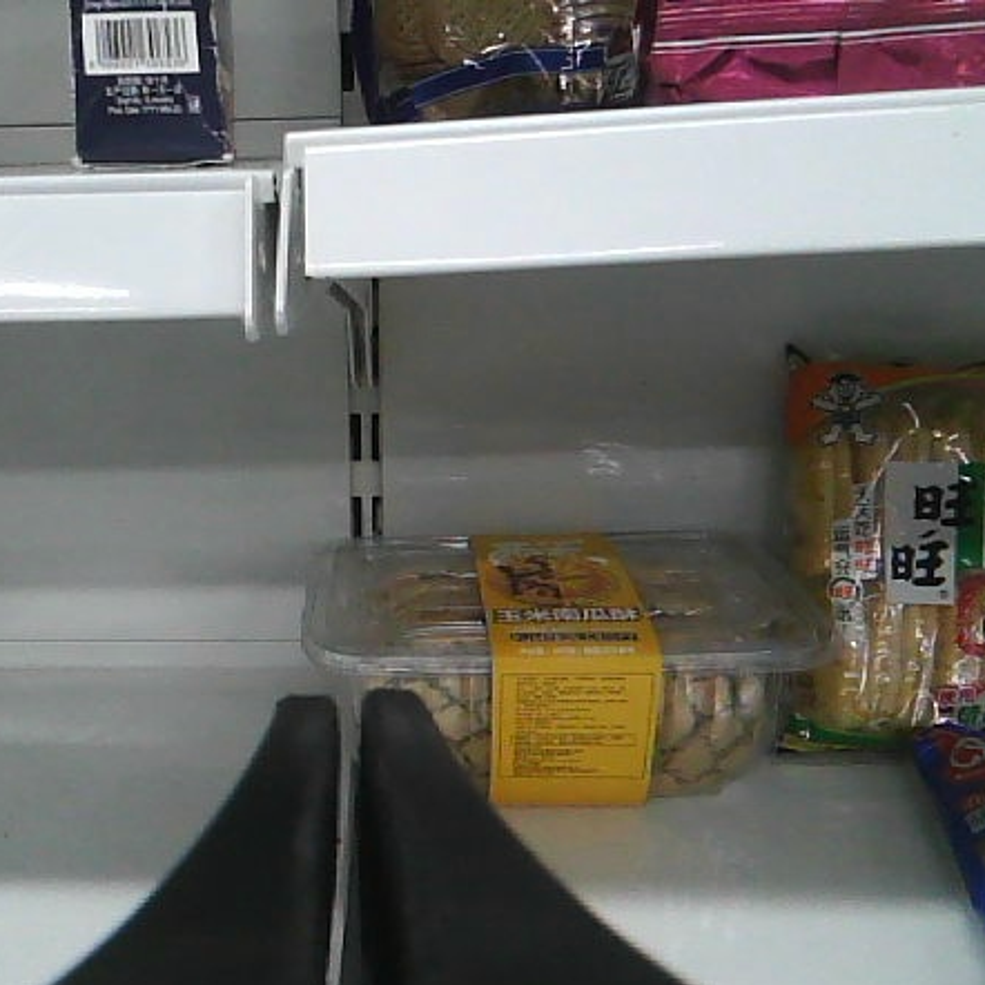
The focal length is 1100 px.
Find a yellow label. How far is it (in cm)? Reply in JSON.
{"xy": [569, 667], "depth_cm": 49.1}
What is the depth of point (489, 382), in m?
0.623
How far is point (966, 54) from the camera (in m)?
0.311
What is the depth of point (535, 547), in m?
0.605
